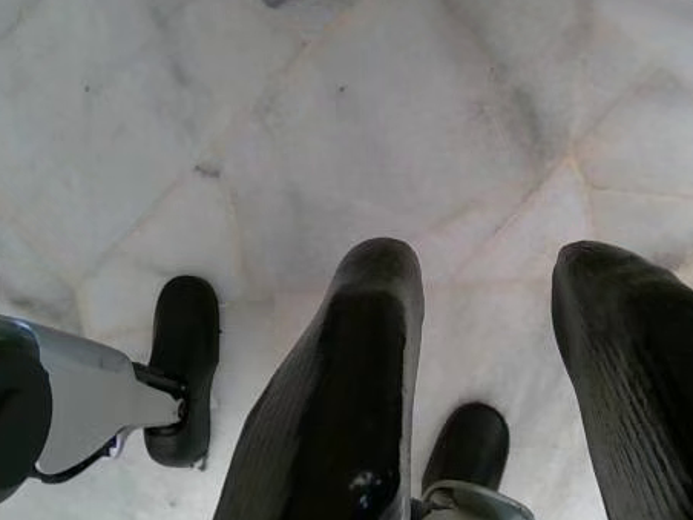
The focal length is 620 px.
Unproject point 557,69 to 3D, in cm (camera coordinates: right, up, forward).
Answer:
(24.3, 21.9, 68.6)

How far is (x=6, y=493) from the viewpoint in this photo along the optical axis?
36.0 cm

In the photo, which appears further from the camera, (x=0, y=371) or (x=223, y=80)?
(x=223, y=80)

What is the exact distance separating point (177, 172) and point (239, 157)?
0.256ft

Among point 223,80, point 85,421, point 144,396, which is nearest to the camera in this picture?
point 85,421

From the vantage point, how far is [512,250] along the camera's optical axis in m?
0.668

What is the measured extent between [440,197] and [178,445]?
37.5 centimetres

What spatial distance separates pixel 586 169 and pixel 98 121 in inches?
23.06

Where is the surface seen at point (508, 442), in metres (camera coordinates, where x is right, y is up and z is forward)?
(0.166, -0.186, 0.634)

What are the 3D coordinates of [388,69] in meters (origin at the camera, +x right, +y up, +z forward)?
(0.050, 0.226, 0.723)

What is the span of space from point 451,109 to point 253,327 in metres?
0.335

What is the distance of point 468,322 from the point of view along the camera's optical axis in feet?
2.180

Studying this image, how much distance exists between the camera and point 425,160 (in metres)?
0.701

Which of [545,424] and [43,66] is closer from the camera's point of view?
[545,424]

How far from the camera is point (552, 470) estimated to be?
62.5 centimetres

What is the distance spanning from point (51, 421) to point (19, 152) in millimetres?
511

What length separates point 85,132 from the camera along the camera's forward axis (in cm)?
78.1

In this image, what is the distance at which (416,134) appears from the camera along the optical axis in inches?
27.83

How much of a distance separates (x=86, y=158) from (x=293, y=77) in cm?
27.2

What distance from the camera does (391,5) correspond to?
73.2 centimetres

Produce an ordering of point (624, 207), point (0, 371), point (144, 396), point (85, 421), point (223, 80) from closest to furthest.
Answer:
point (0, 371), point (85, 421), point (144, 396), point (624, 207), point (223, 80)

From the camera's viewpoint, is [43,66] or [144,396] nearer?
[144,396]

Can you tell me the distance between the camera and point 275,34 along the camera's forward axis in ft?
2.470
